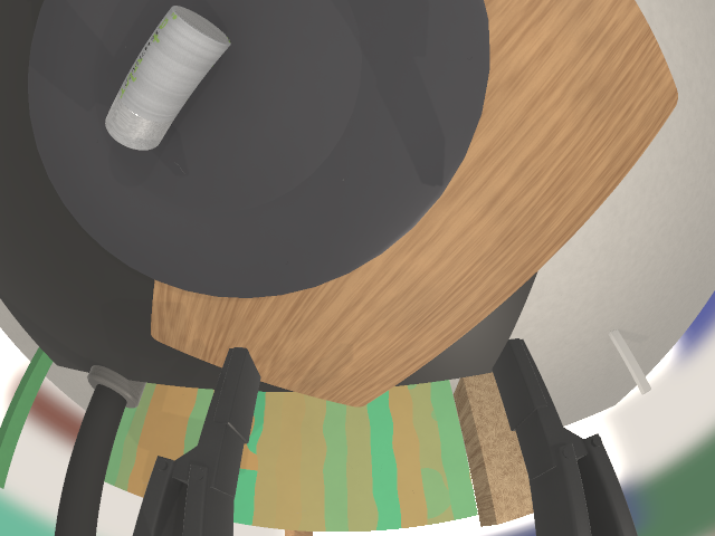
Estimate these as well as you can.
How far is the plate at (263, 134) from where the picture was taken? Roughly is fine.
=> 130 mm
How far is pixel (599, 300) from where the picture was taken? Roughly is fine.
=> 1505 mm
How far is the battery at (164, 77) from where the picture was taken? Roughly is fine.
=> 81 mm
